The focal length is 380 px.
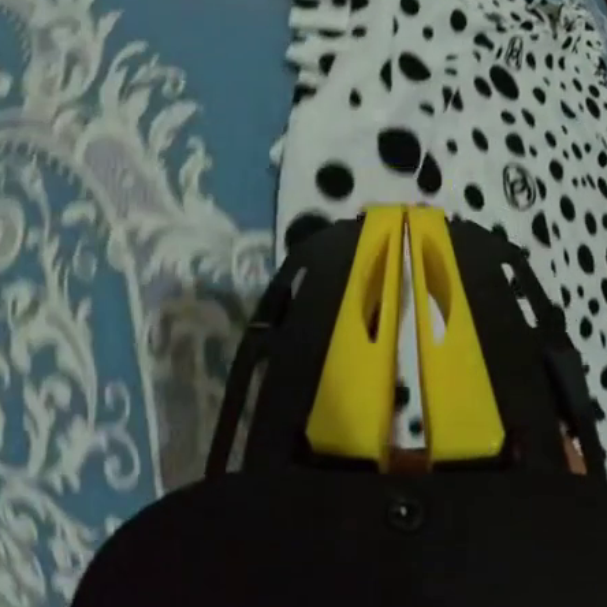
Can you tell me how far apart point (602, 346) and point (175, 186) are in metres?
0.364

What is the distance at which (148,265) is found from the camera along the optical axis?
185 millimetres

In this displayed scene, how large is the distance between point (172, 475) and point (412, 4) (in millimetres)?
354

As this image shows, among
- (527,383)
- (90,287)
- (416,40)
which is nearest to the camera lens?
(527,383)

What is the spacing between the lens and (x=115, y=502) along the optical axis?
16.9 cm

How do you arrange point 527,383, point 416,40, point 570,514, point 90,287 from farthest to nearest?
point 416,40 > point 90,287 > point 527,383 > point 570,514

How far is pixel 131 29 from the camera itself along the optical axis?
18.5 cm

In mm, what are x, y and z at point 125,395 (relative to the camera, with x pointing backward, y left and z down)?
(-177, 85, 45)

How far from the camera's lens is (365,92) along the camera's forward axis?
0.709ft

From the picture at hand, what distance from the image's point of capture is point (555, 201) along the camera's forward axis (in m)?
0.282

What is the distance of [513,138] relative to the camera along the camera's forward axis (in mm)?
269

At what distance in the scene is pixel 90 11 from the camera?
0.578 feet

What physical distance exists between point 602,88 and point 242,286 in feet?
1.658

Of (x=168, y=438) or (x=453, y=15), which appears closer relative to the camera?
(x=168, y=438)

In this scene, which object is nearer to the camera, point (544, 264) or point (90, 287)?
point (90, 287)

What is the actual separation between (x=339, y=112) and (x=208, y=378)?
6.47 inches

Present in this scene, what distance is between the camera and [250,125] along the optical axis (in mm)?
207

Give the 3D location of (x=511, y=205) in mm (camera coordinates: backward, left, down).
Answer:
(-263, -162, -74)

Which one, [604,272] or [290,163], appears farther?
[604,272]

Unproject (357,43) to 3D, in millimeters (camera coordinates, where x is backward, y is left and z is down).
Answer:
(-214, -28, -170)

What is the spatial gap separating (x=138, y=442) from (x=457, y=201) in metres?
0.240

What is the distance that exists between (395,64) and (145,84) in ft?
0.541

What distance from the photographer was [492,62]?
27.4cm
